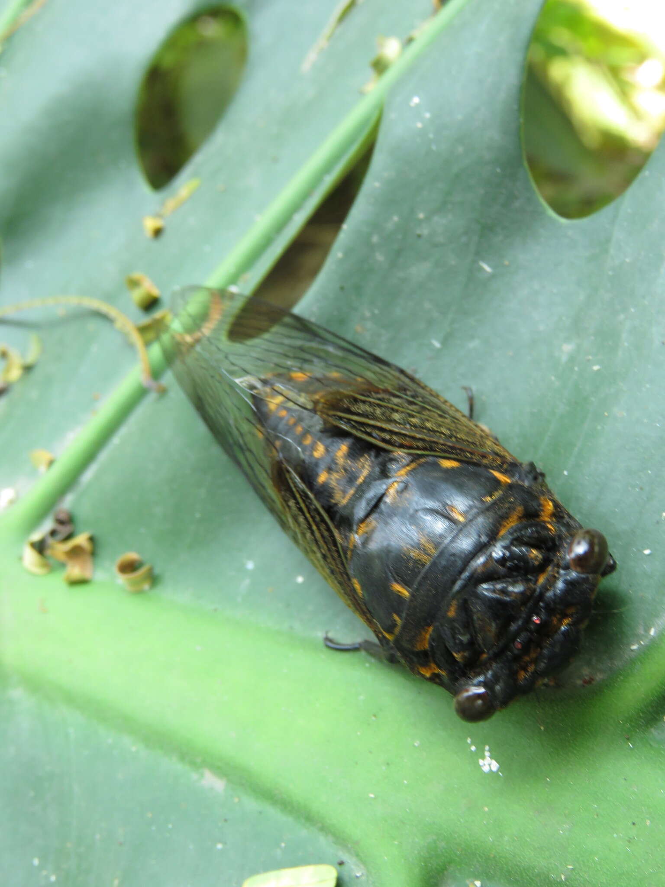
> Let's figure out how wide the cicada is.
1.9 centimetres.
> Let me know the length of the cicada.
4.6 centimetres.
